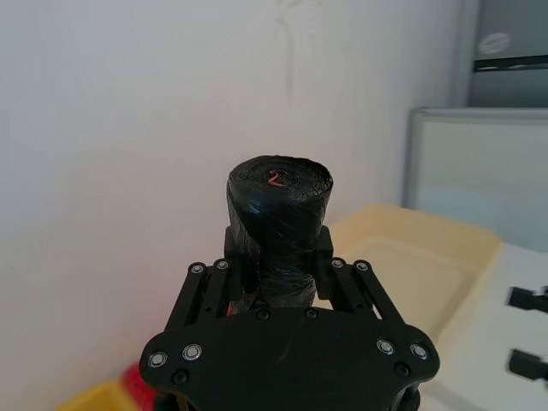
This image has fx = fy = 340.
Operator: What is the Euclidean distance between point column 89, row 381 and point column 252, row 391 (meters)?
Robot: Roughly 0.390 meters.
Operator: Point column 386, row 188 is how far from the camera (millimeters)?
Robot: It's about 807 millimeters away.
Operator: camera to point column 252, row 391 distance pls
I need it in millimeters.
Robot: Approximately 92 millimeters.
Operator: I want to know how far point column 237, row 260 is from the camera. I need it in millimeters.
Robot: 167 millimeters or so.
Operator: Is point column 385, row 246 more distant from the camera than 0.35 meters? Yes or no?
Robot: Yes.
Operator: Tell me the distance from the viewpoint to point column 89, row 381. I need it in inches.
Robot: Close to 15.2 inches.
